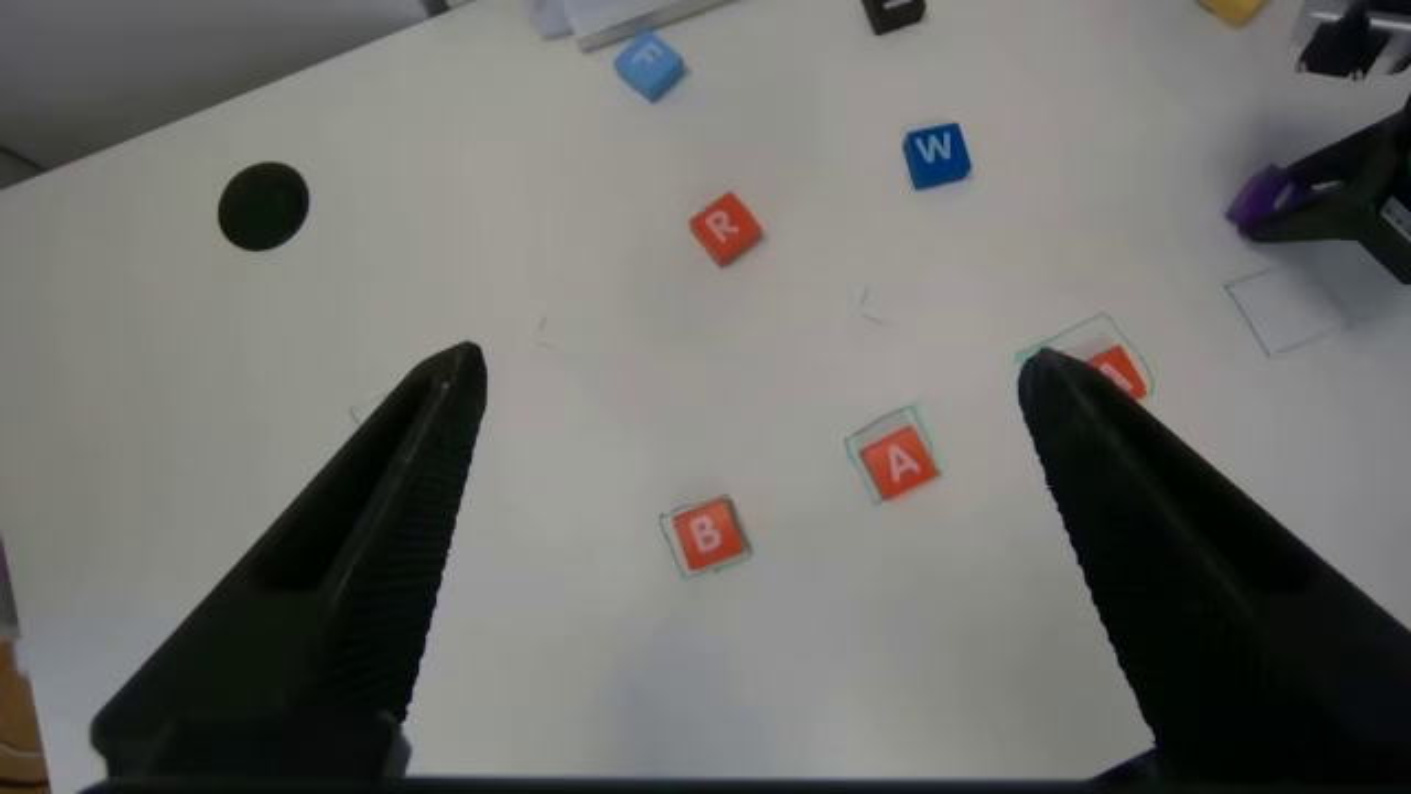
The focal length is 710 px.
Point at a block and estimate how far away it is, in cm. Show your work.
Pixel: (649, 65)
Edges: (628, 47), (671, 84)
Size in the image = √((671 - 628)² + (84 - 47)²) = 57 px
Real size ≈ 3.4 cm
Depth = focal length · real size / size in the image = 710 · 3.4 / 57 = 42.4 cm
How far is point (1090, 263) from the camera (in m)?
0.400
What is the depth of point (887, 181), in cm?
41.6
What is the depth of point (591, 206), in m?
0.425
